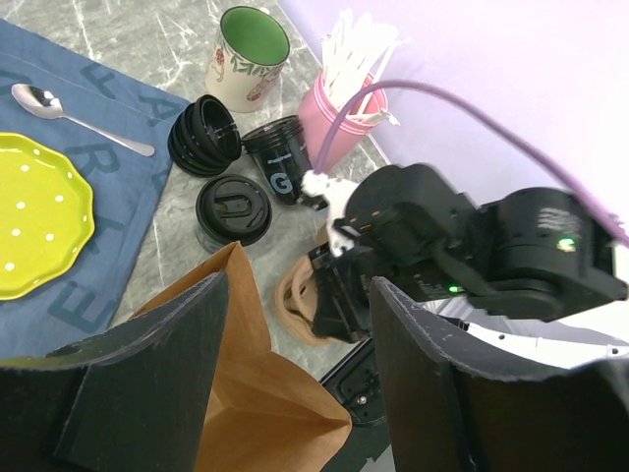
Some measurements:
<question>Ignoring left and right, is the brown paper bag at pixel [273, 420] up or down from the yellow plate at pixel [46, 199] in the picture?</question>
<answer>down</answer>
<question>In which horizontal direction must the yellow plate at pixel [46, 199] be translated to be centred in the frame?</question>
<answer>right</answer>
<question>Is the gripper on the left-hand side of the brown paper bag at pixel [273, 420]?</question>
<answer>nope</answer>
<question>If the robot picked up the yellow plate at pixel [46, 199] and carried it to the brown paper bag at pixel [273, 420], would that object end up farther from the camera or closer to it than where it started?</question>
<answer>closer</answer>
